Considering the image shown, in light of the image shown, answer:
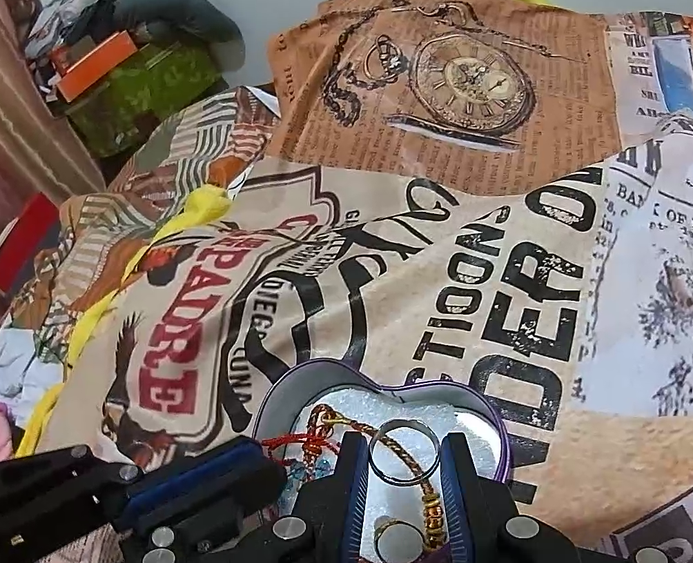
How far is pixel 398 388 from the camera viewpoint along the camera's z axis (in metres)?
0.156

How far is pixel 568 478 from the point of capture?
5.23 inches

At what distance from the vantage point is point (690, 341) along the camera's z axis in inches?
5.38

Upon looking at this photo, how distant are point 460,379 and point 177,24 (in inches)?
59.34

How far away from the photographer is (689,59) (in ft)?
1.105

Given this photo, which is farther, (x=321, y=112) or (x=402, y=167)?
(x=321, y=112)

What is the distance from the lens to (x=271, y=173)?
0.408 metres

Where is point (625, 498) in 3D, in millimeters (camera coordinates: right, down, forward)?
(95, 73, 110)

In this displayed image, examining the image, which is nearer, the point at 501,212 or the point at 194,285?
the point at 501,212

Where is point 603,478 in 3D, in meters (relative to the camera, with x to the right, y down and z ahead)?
(0.093, 0.070, 0.122)

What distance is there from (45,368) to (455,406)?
657mm

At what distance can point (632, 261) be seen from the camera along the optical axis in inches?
7.14

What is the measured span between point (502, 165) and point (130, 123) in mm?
1330

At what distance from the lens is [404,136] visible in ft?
1.201

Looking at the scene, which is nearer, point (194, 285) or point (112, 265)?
point (194, 285)

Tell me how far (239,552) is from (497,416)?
0.322ft

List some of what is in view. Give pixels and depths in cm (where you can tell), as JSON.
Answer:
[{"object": "red-gold braided bracelet", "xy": [411, 459]}, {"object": "gold ring", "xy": [393, 541]}, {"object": "orange box", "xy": [97, 61], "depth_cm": 103.5}, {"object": "purple heart-shaped tin", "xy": [286, 389], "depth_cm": 17.0}]

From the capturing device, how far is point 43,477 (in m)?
0.109
